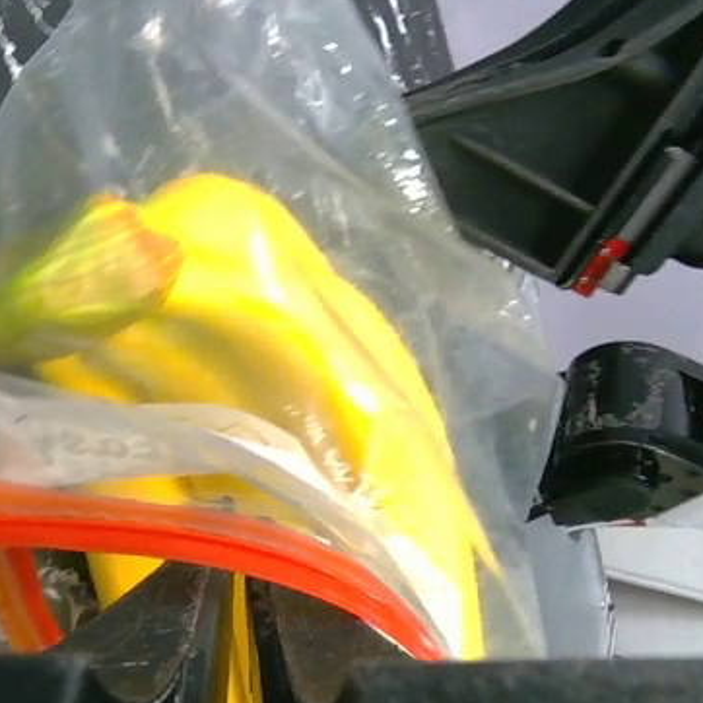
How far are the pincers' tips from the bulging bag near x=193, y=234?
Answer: around 57 mm
